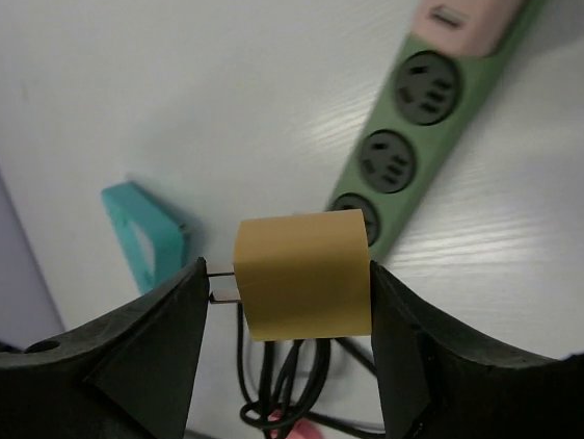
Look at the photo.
measured depth of point (72, 147) (cm): 52.5
point (471, 28) z-depth (cm): 16.0
camera-to-point (5, 104) distance (cm): 62.2
distance between point (471, 28) and point (72, 147) (cm): 50.8
